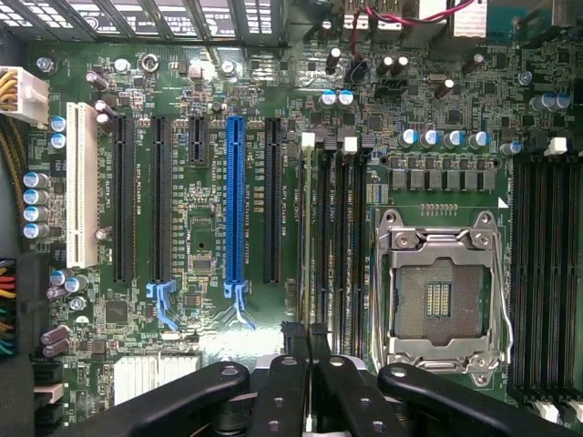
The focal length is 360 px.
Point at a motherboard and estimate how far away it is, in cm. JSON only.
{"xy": [258, 190], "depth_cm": 20.2}
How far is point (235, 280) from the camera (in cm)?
19.4
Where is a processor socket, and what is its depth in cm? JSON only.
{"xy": [438, 299], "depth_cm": 20.4}
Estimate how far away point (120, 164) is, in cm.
19.2
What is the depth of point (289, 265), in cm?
20.3
